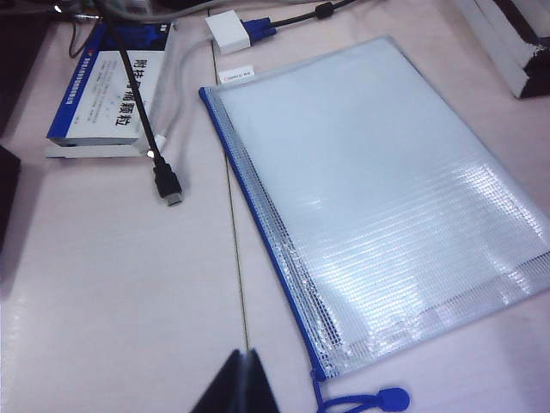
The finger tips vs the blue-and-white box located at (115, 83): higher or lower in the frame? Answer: Lower.
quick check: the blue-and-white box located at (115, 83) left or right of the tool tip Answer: Left.
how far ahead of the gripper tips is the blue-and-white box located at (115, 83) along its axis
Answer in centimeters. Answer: Approximately 36.5 centimeters.
